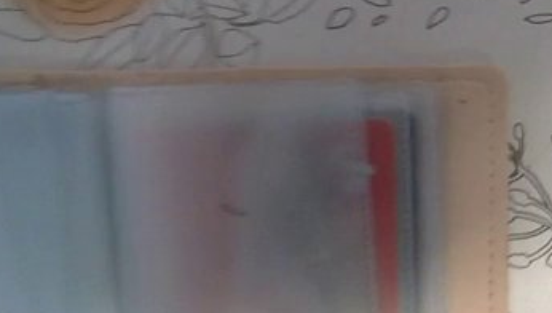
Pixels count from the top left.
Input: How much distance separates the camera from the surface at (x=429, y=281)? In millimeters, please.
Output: Estimated at 155 millimeters.
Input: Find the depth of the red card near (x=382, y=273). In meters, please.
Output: Roughly 0.156 meters.
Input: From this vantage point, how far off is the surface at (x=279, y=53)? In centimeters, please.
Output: 15.8 centimeters or so.
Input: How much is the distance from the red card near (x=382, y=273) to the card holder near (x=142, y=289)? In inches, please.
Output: Close to 2.2 inches.
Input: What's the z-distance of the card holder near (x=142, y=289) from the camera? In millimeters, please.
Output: 168 millimeters from the camera.
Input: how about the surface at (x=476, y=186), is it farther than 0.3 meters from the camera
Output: nope
